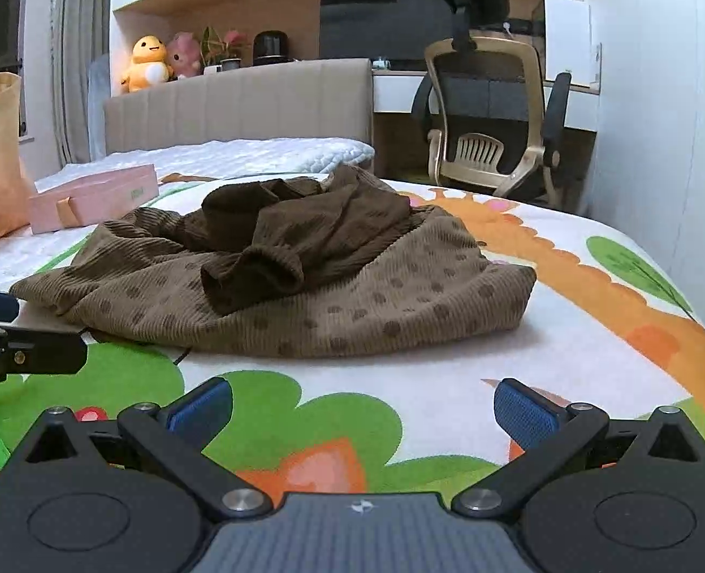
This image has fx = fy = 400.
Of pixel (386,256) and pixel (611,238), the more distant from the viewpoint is pixel (611,238).
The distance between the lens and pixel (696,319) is 0.27m.
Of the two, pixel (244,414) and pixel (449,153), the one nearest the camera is pixel (244,414).
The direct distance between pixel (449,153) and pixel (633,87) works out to 0.72m.
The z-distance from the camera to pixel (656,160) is 0.83m.
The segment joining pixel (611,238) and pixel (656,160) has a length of 0.71m.
